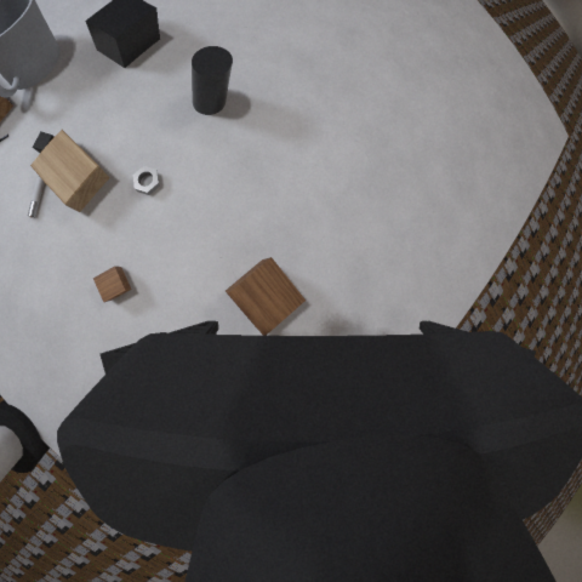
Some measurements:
**Give the lateral move that would center the gripper on the battery. (in cm) Reply in plain English.**
Close to 29.5 cm left.

**Give the lateral move that would center the gripper on the block at (x=112, y=284). (in cm) Reply in plain English.**
Close to 19.0 cm left.

**Give the lateral move that would center the gripper on the block at (x=69, y=171). (in cm) Reply in plain English.**
Close to 23.0 cm left.

**Give the lateral move that would center the gripper on the block at (x=43, y=141). (in cm) Reply in plain English.**
Close to 28.7 cm left.

**Give the lateral move that would center the gripper on the cube at (x=266, y=295). (in cm) Reply in plain English.**
Close to 4.0 cm left.

**Give the lateral move that would center the gripper on the cylinder. (in cm) Reply in plain English.**
Close to 9.1 cm left.

**how far ahead of the gripper tips is the cylinder along its axis
(in cm) Reply in plain English.**
Looks like 15.2 cm.

**Is the nut less than 10 cm away from the gripper tips or not?**
No.

